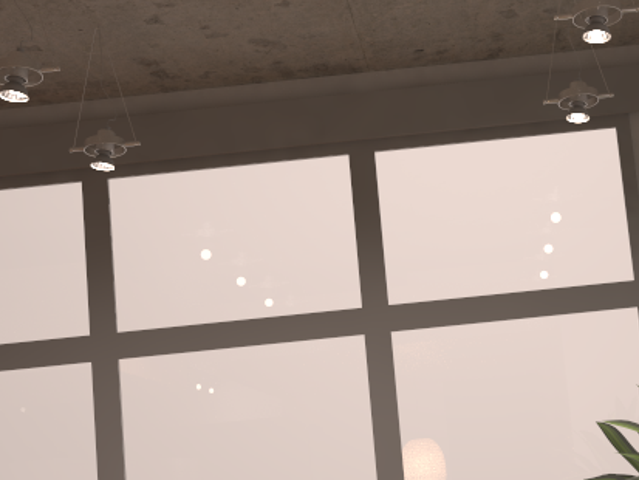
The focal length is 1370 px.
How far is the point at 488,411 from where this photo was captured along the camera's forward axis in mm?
4977

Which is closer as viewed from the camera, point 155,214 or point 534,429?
point 534,429

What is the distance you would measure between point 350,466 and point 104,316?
1.08 m

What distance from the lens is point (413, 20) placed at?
471 centimetres

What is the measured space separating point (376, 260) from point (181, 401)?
0.89 meters

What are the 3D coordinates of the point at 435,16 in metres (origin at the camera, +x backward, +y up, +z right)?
(-4.68, 0.77, 0.40)

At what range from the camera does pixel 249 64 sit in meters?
5.07

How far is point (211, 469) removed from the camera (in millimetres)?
5067

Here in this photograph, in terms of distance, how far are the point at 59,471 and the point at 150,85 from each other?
147 centimetres

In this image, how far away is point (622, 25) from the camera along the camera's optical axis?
16.1ft

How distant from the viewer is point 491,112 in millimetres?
5121

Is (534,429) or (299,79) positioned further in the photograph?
(299,79)

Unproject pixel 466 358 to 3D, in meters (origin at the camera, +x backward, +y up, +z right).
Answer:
(-5.02, -0.44, 0.54)

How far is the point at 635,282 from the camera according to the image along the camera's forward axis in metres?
4.98

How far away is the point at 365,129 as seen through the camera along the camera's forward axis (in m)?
5.17

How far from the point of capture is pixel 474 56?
515 centimetres

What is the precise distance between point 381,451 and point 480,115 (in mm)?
1306

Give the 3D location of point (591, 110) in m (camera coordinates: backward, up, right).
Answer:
(-5.07, 0.49, 1.02)

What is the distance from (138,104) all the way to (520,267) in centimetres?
160
